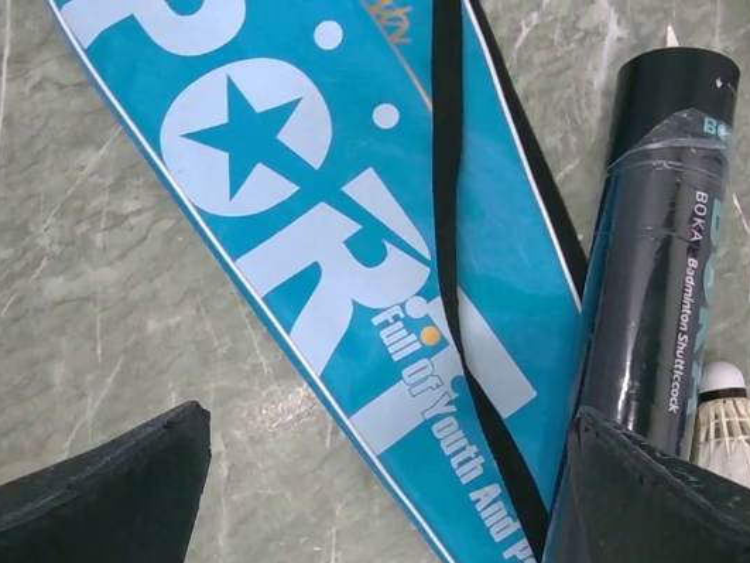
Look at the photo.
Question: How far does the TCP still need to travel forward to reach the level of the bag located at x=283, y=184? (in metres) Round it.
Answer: 0.23

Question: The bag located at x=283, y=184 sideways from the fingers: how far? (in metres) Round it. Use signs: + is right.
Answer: -0.08

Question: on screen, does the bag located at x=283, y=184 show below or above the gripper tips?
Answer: above

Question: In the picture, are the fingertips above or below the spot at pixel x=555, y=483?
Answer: above

